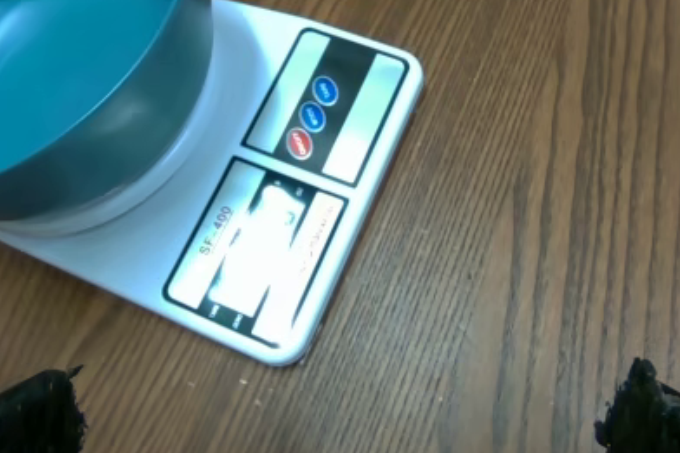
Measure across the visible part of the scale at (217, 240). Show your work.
Physical span ~ 15.0 cm
Opposite edges: (137, 304), (267, 10)
Apparent span = sqrt((267 - 137)**2 + (304 - 10)**2) = 321 px
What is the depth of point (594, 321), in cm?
22.0
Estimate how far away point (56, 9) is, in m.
0.275
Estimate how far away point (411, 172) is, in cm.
25.7
